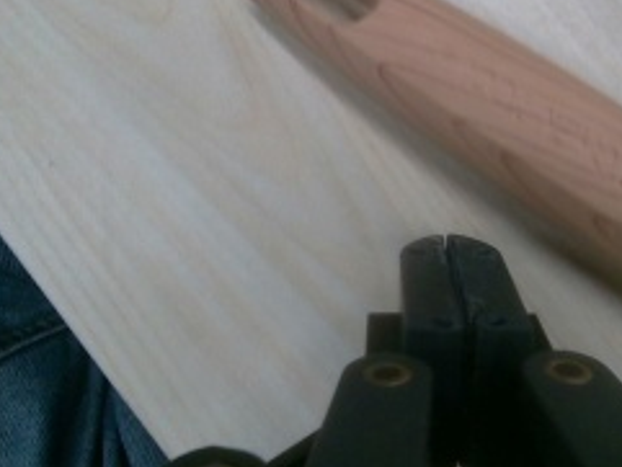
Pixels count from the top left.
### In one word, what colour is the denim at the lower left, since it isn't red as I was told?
Blue

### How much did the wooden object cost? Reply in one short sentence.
I can't tell its price from the photo.

### Looking at this photo, what's the depth of the point at (341, 156) (inches)? A rough figure will do.
5

### How distant is the point at (341, 156) from the point at (571, 150) (inches)? A rough figure will do.
2

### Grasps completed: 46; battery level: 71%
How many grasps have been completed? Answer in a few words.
46 grasps completed

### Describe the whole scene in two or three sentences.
A black gripper with its two fingers together points over a pale wood-grain surface. A reddish-brown wooden object lies across the upper right, partly out of view. Some dark blue denim shows at the lower left.

### Is the point at (571, 150) farther from the camera than the point at (553, 439)? Yes or no?
Yes.

